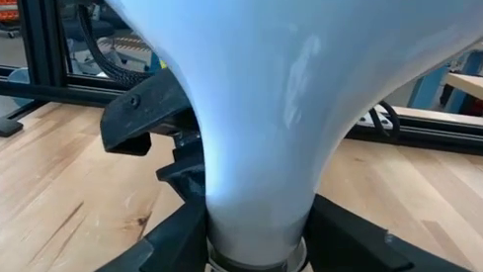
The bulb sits 63 mm from the gripper's fingertips.
